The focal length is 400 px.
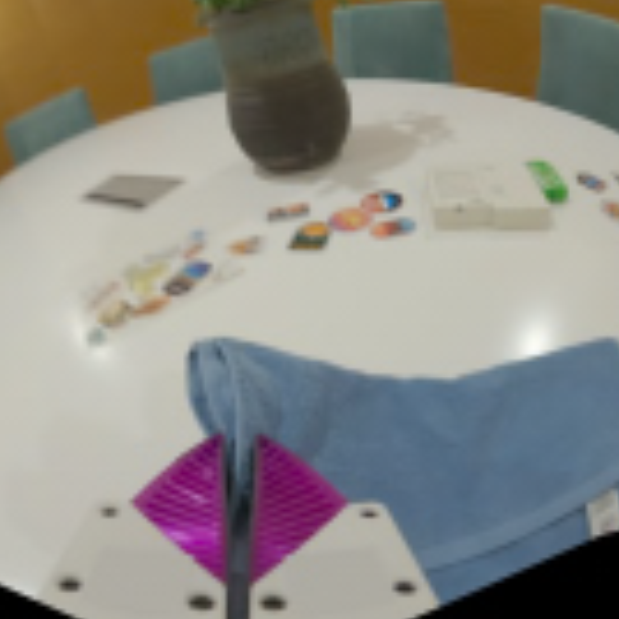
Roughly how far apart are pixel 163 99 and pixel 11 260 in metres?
1.33

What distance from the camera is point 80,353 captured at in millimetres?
418

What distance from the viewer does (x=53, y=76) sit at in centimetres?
253.2

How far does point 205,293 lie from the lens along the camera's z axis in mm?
455

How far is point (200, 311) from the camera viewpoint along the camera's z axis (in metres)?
0.43

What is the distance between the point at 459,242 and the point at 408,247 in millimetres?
59

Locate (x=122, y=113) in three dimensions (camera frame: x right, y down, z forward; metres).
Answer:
(-1.572, -1.705, 2.931)

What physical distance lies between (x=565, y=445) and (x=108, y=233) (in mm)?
711

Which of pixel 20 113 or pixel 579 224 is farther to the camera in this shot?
pixel 20 113

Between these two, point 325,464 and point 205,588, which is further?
point 325,464

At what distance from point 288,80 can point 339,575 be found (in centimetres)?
58.8

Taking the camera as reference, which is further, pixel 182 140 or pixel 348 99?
pixel 182 140

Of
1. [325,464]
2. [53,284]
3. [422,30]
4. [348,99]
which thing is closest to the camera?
[325,464]

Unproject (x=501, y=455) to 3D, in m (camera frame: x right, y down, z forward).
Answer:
(0.131, 0.097, 0.235)

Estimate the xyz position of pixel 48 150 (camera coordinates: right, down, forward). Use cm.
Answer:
(-129.8, -80.7, 161.9)

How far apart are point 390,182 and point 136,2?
318.2cm

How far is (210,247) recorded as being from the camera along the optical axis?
0.53m

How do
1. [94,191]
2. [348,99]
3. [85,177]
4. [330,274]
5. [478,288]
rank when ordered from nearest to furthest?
[478,288] → [330,274] → [348,99] → [94,191] → [85,177]

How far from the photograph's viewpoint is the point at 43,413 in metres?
0.36

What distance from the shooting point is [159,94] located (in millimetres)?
1640

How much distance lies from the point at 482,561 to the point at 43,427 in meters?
0.41

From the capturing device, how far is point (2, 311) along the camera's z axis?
535mm

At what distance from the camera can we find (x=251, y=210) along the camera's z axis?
0.58 meters
